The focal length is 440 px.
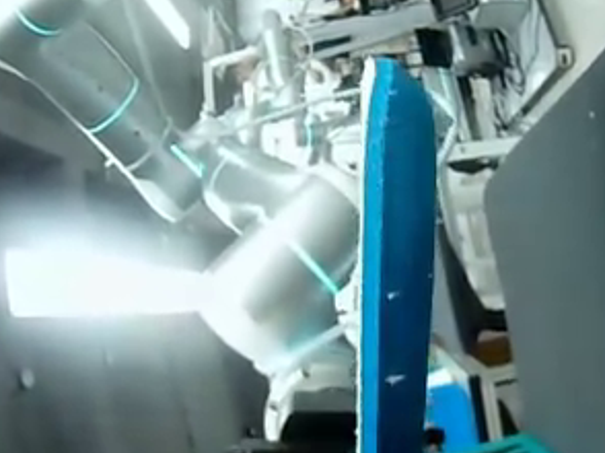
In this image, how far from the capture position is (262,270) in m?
0.344

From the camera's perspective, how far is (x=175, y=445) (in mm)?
4128

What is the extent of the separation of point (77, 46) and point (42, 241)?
2897mm

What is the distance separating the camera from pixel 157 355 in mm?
4331

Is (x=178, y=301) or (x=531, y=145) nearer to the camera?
(x=531, y=145)

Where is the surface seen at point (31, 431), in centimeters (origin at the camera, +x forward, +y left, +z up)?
(226.2, 189.5, -117.4)

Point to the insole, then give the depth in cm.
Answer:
[396, 334], 7.1 cm

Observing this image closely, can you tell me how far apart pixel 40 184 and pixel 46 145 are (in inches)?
11.57

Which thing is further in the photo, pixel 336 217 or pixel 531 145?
pixel 531 145

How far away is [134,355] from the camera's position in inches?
153.76

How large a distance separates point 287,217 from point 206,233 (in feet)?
19.379

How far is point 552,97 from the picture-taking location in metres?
1.673

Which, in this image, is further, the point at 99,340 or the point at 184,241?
the point at 184,241

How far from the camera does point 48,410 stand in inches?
97.54

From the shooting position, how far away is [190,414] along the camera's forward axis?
4.639 meters

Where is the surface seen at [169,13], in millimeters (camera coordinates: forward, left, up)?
(4146, 1507, 2334)

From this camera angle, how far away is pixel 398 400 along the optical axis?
2.77 inches

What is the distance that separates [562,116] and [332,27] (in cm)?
192.4
